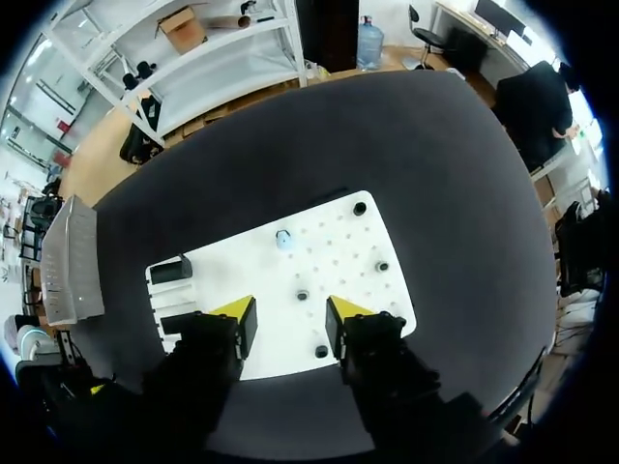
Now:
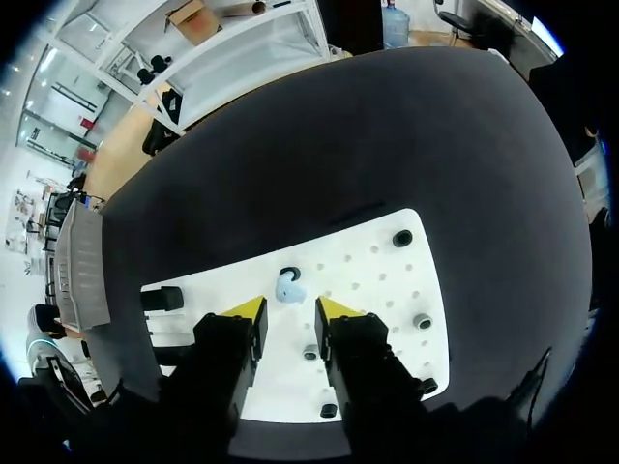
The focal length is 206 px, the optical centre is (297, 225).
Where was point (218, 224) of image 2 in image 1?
[222, 207]
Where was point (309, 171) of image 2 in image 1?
[293, 167]
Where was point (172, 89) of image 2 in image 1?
[152, 96]
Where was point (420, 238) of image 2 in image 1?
[372, 209]
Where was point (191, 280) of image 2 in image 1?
[200, 253]
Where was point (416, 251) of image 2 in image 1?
[371, 218]
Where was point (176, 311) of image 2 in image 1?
[184, 282]
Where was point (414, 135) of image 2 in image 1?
[369, 142]
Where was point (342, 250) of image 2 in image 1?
[317, 219]
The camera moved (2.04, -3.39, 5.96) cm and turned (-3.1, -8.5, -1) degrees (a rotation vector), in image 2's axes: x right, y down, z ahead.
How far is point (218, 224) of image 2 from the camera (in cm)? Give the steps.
Match in image 1: (222, 207)
Lens distortion: small
Without the rotation = (222, 207) rotated by (3.1, 8.5, 1) degrees = (255, 196)
Shift in x = 255 - 218 = 37 px
Pixels from centre = 255 - 297 = -42 px
Depth = (focal length * move right - pixels from centre * move ahead) / shift = (206 * 2.04 - (-42) * 5.96) / 37 = (420.24 - (-250.32)) / 37 = 670.56 / 37 = 18.1 cm
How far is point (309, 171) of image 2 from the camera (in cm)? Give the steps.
Match in image 1: (293, 167)
Lens distortion: small
Without the rotation = (293, 167) rotated by (3.1, 8.5, 1) degrees = (325, 154)
Shift in y = 154 - 171 = -17 px
Pixels from centre = 154 - 225 = -71 px
Depth = (focal length * move down - pixels from centre * move ahead) / shift = (206 * (-3.39) - (-71) * 5.96) / (-17) = (-698.34 - (-423.16)) / (-17) = -275.18 / (-17) = 16.2 cm
